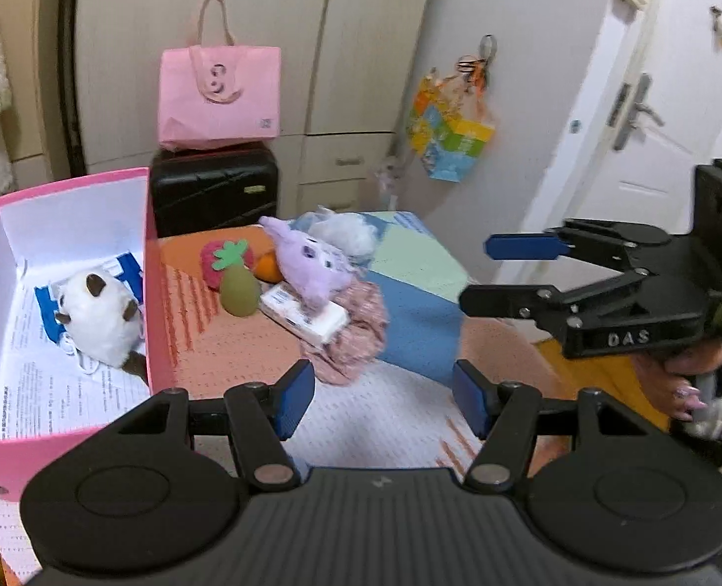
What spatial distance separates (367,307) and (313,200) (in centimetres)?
106.2

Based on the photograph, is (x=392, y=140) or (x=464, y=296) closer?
(x=464, y=296)

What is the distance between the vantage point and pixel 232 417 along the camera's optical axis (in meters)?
0.084

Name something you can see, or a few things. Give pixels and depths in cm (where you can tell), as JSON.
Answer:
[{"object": "table", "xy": [405, 421], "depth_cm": 30.5}, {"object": "purple plush", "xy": [311, 268], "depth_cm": 32.6}, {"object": "pink box", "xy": [148, 273]}]

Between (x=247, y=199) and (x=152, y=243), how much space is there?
62.6 centimetres

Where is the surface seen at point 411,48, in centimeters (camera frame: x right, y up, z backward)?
(16.1, 82.3, -103.8)

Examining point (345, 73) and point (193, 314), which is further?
point (345, 73)

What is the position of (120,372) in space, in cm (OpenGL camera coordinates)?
(-21.8, -7.3, -27.6)

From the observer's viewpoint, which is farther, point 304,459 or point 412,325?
point 412,325

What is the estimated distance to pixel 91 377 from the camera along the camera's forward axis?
0.861ft

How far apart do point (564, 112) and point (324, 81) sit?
709 mm

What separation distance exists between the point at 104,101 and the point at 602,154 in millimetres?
1299

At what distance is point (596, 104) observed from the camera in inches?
24.86

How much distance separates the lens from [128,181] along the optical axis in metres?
0.321

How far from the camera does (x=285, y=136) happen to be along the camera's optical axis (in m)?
1.078

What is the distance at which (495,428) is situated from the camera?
0.077m

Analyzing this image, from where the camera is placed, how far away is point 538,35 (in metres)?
0.644

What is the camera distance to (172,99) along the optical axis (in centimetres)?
73.0
